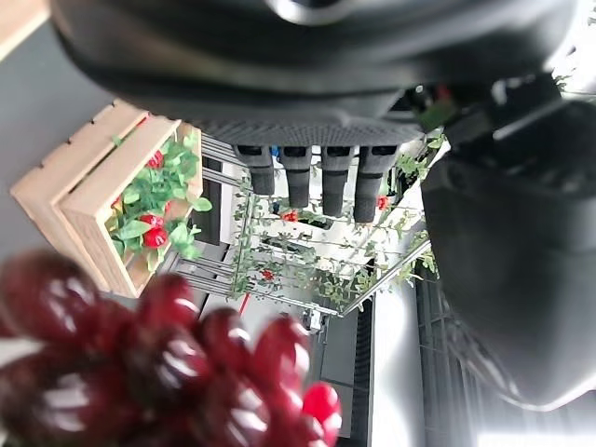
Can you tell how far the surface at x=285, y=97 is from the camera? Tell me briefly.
About 5.9 centimeters.

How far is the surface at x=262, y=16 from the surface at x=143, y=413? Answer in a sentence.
It comes to 12.3 centimeters.

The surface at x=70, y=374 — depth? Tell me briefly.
Looks like 10.4 centimeters.

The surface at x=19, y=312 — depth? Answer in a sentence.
The depth is 12.4 centimeters.

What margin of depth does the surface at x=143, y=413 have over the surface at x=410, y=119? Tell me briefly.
About 2.7 centimeters further away.

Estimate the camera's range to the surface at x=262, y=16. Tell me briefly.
4.6 centimeters, roughly.

